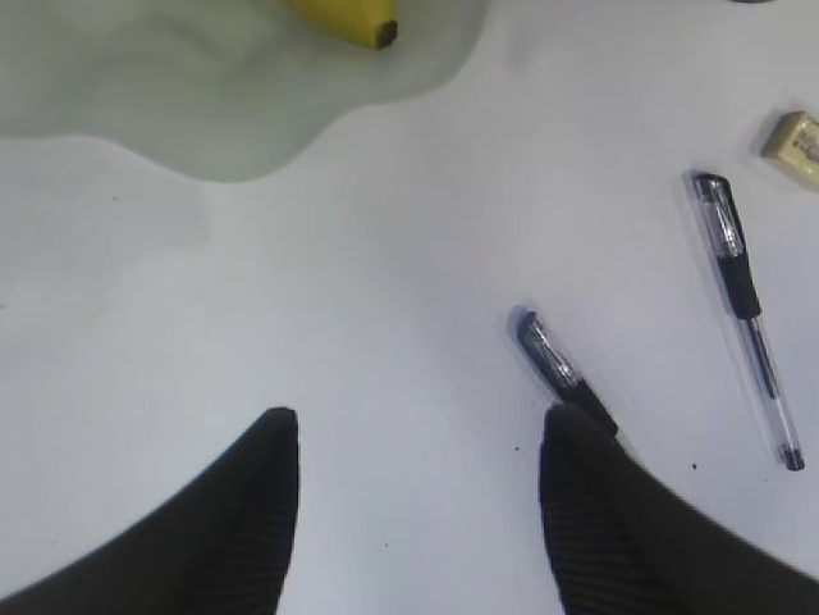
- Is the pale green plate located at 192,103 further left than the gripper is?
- Yep.
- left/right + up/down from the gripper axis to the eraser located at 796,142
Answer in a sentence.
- Move the gripper 157 millimeters right and 34 millimeters up.
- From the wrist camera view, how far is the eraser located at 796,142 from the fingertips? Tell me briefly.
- Around 233 millimeters, I'd say.
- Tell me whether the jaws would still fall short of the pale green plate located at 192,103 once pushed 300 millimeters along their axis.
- Nope.
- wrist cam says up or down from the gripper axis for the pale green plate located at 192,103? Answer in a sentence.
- That's a move up.
